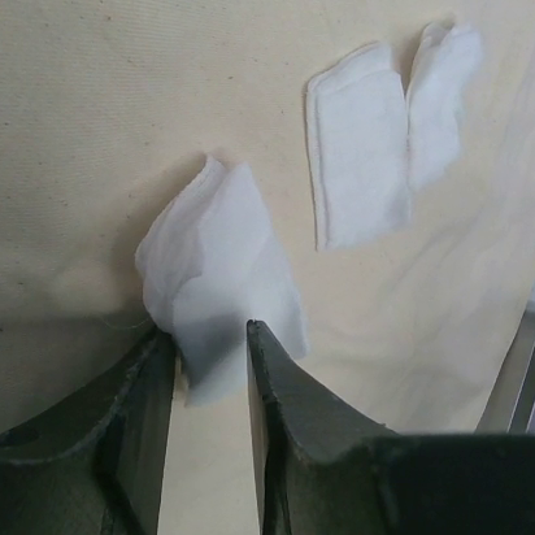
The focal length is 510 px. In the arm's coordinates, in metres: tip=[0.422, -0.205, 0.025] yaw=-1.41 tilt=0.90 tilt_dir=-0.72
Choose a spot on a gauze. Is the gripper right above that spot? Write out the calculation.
Gauze: at (218, 259)
Spot straight below the gripper: (211, 326)
Error right in the image ≈ -0.003 m
Error up in the image ≈ 0.024 m
Image right, in the arm's axes = (cos(yaw), sin(yaw)) = (cos(-1.41), sin(-1.41)) = (0.160, -0.987)
Image up, in the arm's axes = (-sin(yaw), cos(yaw)) = (0.987, 0.160)
Move = error right · image right + error up · image up = -0.003 · (0.160, -0.987) + 0.024 · (0.987, 0.160) = (0.023, 0.007) m
New position = tip + move = (0.422, -0.205) + (0.023, 0.007) = (0.445, -0.198) m
Distance to move = √(0.023² + 0.007²) = 0.024 m
Lined up (within 0.02 m)? 0.024 ≥ 0.02, so no
